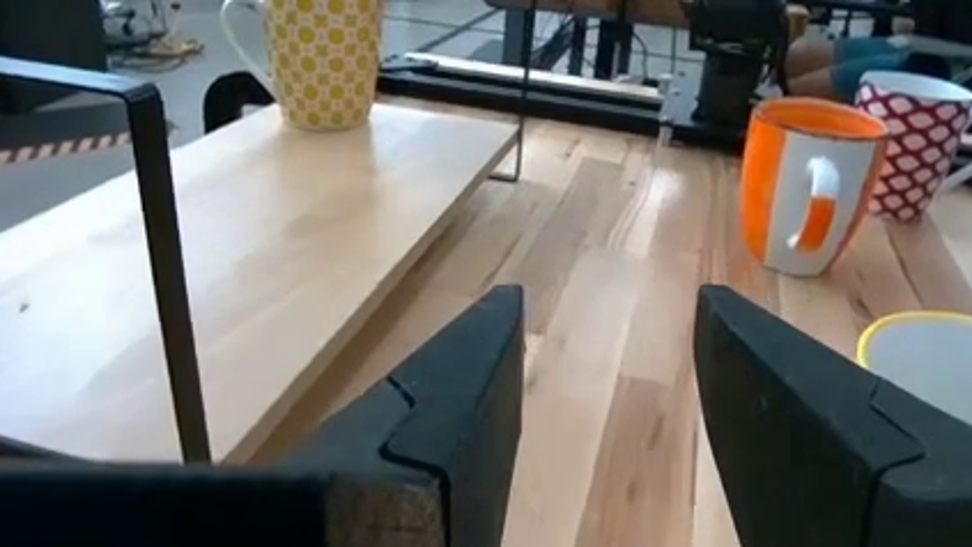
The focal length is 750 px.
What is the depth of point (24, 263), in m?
0.348
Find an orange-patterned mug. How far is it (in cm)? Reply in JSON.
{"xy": [814, 141], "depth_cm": 45.1}
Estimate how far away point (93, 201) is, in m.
0.415
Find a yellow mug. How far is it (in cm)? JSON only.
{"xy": [320, 3], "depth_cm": 50.4}
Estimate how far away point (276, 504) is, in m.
0.035
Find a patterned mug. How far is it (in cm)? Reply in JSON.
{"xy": [927, 111], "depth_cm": 56.1}
